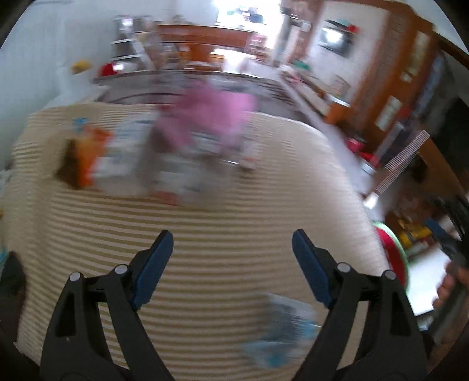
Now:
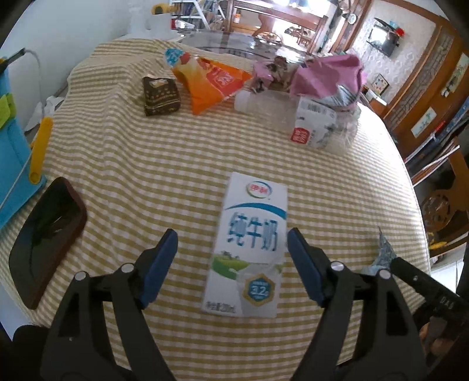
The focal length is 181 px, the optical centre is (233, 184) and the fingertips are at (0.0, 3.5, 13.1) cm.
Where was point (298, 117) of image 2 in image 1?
[160, 181]
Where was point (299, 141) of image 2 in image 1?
[173, 203]
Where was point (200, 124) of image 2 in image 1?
[103, 198]
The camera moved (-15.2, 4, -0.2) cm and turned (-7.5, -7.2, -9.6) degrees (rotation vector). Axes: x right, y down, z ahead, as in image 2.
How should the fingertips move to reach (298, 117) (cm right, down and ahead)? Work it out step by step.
In image 1: (160, 181)
Lens distortion: too large to triangulate
Estimated depth: about 20.7 cm
Right of the camera: about 8.2 cm
Down from the camera: about -8.5 cm
Offset = (right, down, depth) - fingertips = (8.2, -8.5, 20.7) - (0.0, 3.5, 13.1) = (8.2, -12.0, 7.6) cm
Between the fingers? no
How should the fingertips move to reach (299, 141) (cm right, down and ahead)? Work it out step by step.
In image 1: (173, 203)
Lens distortion: too large to triangulate
Estimated depth: about 22.9 cm
Right of the camera: about 9.0 cm
Down from the camera: about -5.8 cm
Offset = (right, down, depth) - fingertips = (9.0, -5.8, 22.9) - (0.0, 3.5, 13.1) = (9.0, -9.3, 9.8) cm
Between the fingers? no
